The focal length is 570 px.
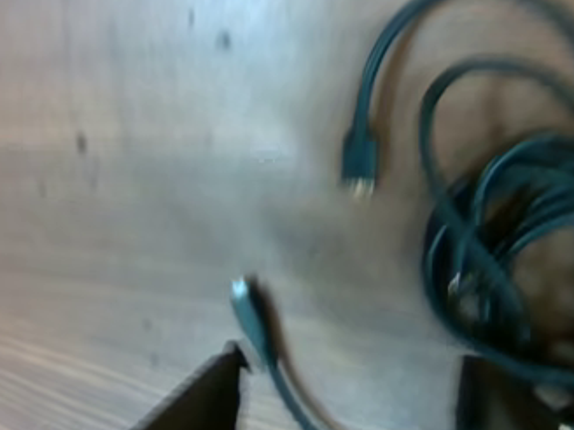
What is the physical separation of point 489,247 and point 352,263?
69 millimetres

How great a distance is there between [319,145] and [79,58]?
0.537 ft

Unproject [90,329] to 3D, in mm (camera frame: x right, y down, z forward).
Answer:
(-120, 70, 373)

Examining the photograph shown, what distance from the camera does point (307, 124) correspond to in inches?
10.23

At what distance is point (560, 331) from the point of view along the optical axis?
213 mm

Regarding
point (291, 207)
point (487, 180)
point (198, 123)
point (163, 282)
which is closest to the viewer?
point (487, 180)

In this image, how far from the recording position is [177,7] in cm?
28.9

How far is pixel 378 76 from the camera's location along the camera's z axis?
0.235 meters

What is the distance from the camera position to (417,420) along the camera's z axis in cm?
25.7

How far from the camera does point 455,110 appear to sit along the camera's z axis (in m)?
0.220

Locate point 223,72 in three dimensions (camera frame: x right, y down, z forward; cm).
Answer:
(-3.1, -7.0, 28.0)

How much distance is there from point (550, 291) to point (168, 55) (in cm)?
21.6

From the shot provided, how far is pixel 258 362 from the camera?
0.994 ft

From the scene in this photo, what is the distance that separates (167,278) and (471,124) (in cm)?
19.1

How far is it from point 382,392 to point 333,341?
32mm

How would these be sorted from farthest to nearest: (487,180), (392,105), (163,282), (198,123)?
(163,282)
(198,123)
(392,105)
(487,180)

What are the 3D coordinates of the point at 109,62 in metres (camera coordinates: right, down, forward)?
(-0.097, -0.085, 0.322)

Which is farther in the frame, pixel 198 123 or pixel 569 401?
pixel 198 123

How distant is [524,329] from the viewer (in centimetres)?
21.3

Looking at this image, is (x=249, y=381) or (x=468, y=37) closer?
(x=468, y=37)

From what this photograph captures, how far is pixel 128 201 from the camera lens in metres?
0.334

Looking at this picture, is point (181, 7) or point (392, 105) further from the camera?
point (181, 7)

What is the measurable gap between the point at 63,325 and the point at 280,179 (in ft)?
0.655
